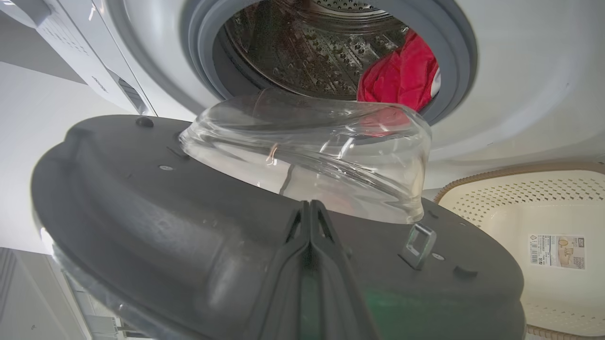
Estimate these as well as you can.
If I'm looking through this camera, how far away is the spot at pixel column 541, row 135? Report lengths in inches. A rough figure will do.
11 in.

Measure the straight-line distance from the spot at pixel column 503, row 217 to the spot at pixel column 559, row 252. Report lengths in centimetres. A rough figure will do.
11 cm.

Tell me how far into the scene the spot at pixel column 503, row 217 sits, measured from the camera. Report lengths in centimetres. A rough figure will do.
41 cm.

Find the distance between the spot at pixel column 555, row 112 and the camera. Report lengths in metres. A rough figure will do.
0.25 m.

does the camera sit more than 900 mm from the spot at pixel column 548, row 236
Nope.

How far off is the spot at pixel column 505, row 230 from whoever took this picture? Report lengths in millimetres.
403 mm.

